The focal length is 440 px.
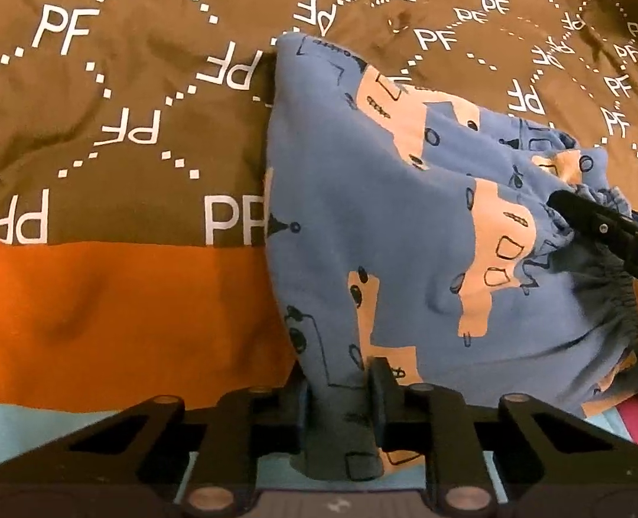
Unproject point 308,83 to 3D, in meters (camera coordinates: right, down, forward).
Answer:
(-0.005, -0.073, 0.173)

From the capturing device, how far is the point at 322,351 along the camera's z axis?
138 mm

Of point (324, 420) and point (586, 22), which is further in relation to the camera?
point (586, 22)

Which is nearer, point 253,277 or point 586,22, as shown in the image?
point 253,277

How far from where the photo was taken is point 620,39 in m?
0.340

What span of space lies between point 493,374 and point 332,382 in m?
0.086

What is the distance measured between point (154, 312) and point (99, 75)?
12.3 cm

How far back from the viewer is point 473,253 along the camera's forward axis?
0.581ft

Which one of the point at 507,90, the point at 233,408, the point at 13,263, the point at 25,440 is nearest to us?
the point at 233,408

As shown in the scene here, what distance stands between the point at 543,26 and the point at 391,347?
14.51 inches

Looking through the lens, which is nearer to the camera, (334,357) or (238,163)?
(334,357)

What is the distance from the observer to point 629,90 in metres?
0.311

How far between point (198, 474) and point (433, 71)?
0.268 m

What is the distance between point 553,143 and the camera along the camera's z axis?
23.8 centimetres

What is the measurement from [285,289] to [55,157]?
0.416 ft

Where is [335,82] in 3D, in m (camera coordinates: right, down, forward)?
(0.007, -0.076, 0.180)

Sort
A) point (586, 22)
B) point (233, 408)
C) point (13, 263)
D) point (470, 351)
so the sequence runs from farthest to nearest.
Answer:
point (586, 22) > point (470, 351) > point (13, 263) > point (233, 408)

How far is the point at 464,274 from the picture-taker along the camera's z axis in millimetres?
177

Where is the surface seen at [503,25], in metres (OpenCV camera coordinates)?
(0.154, -0.200, 0.312)

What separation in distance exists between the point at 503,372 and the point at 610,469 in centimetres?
12.9

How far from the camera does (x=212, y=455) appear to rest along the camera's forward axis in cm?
7.1

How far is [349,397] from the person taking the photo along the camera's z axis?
0.134 meters

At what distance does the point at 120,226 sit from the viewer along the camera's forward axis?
17.2 cm
